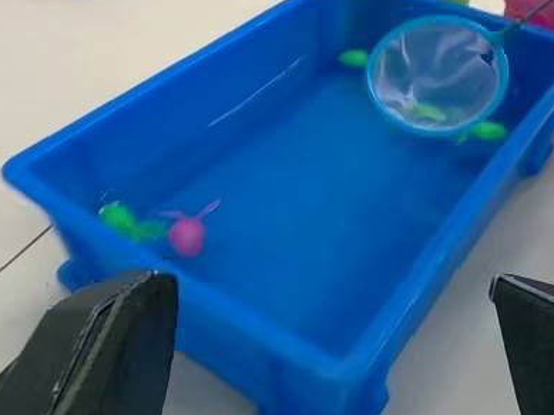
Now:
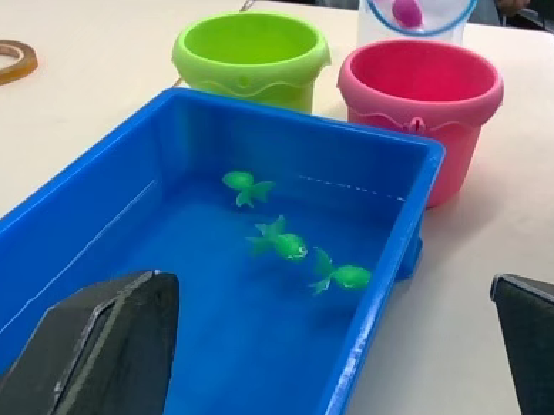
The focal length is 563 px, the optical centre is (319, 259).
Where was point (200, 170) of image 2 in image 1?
[352, 54]
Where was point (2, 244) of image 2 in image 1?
[188, 78]
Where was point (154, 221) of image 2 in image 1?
[306, 93]
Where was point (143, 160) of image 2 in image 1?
[305, 33]
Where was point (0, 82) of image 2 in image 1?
out of view
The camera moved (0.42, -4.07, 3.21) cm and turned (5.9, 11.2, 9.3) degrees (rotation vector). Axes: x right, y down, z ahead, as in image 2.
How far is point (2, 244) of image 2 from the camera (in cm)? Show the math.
Match in image 1: (188, 78)
Lens distortion: small
Corrected for the turn = (188, 78) rotated by (-5.9, -11.2, -9.3) degrees = (45, 163)
Disparity in y = 163 - 244 = -81 px
Pixels from centre = 163 - 259 = -96 px
Depth = (focal length * move down - pixels from centre * move ahead) / disparity = (563 * (-4.07) - (-96) * 3.21) / (-81) = (-2291.41 - (-308.16)) / (-81) = -1983.25 / (-81) = 24.5 cm
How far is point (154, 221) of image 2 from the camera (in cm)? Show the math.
Match in image 1: (306, 93)
Lens distortion: small
Corrected for the turn = (306, 93) rotated by (-5.9, -11.2, -9.3) degrees = (174, 164)
Disparity in y = 164 - 221 = -57 px
Pixels from centre = 164 - 259 = -95 px
Depth = (focal length * move down - pixels from centre * move ahead) / disparity = (563 * (-4.07) - (-95) * 3.21) / (-57) = (-2291.41 - (-304.95)) / (-57) = -1986.46 / (-57) = 34.9 cm
